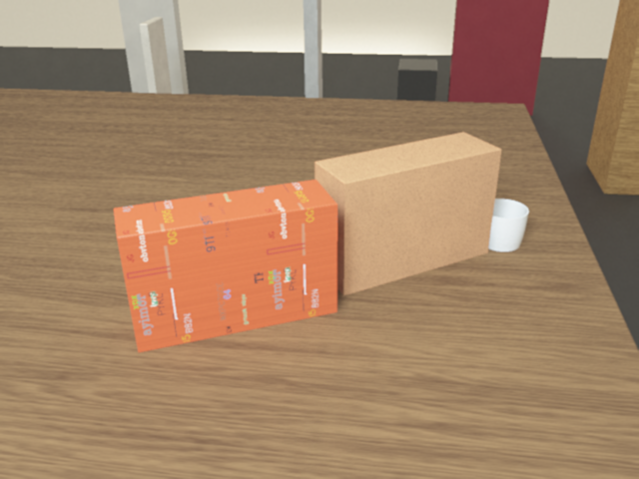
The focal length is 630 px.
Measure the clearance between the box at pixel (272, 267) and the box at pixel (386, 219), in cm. 1 cm
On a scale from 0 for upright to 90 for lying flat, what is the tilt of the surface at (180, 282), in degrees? 0 deg
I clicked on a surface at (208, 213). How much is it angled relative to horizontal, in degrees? 0 deg
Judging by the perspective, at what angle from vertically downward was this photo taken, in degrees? 62 deg
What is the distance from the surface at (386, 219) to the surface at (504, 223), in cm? 15 cm
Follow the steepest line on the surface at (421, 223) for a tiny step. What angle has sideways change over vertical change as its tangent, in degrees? 0 deg
